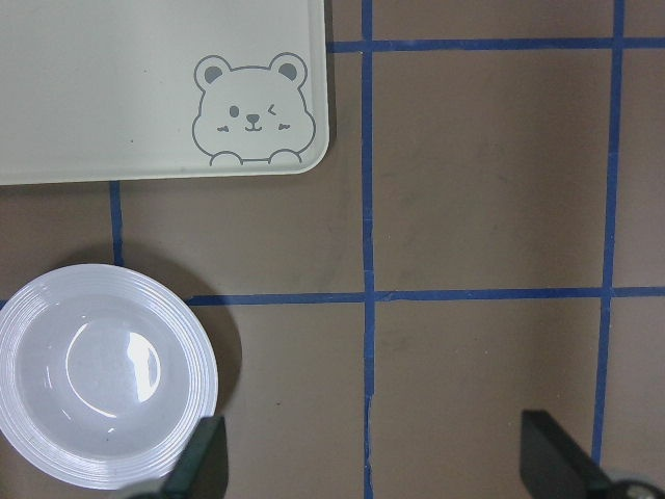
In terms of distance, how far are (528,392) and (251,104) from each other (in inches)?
15.67

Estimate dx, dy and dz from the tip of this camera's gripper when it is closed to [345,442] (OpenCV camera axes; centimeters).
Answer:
(-0.4, 14.3, 33.7)

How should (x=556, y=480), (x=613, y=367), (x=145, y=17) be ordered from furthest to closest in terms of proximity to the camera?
1. (x=613, y=367)
2. (x=145, y=17)
3. (x=556, y=480)

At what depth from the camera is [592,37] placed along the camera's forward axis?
449mm

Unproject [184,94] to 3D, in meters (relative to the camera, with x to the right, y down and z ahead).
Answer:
(-0.145, -0.143, 0.450)

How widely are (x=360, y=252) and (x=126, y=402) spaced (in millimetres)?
279

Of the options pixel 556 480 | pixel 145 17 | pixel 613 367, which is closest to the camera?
pixel 556 480

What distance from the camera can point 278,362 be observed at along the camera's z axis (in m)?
0.485

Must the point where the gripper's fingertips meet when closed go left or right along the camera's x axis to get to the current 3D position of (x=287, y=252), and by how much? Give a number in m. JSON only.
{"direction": "left", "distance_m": 0.061}

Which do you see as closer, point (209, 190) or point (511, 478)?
point (209, 190)

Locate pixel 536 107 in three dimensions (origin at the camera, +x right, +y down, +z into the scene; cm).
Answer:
(18.8, -13.2, 45.7)

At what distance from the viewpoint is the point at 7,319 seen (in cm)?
44.5

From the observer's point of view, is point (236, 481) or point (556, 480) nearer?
point (556, 480)

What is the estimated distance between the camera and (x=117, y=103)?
451mm

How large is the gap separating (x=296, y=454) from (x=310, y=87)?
36.9 cm

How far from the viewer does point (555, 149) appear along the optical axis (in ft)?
1.516

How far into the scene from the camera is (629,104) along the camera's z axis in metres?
0.457

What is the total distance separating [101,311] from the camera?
46.1 centimetres

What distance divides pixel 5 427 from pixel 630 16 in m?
0.709

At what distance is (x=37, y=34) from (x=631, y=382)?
2.205 ft

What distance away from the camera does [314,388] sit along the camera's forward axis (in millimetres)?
489

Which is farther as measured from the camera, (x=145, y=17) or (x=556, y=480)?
(x=145, y=17)

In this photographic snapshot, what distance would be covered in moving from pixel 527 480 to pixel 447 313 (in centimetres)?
34.3

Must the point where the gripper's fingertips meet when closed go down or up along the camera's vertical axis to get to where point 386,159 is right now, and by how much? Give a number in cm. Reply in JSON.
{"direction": "up", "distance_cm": 14.3}

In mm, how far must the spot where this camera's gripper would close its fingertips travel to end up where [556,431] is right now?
57

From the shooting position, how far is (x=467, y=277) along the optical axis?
477 mm

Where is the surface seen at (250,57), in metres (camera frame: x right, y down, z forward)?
(-0.082, -0.175, 0.447)
